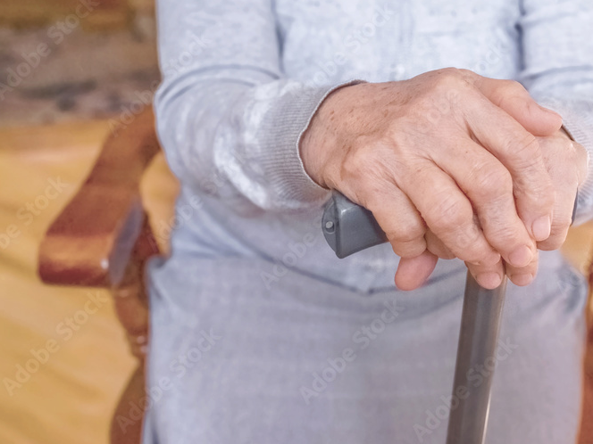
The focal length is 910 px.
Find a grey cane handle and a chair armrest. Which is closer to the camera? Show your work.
Grey cane handle: pixel (356, 226), depth ≈ 49.1 cm
Chair armrest: pixel (103, 212), depth ≈ 67.9 cm
Compare the depths: 49.1 < 67.9
Answer: grey cane handle
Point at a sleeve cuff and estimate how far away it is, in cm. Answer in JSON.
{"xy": [288, 143], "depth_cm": 55.9}
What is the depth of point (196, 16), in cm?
67.8
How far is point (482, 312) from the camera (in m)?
0.501
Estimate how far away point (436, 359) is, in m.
0.657
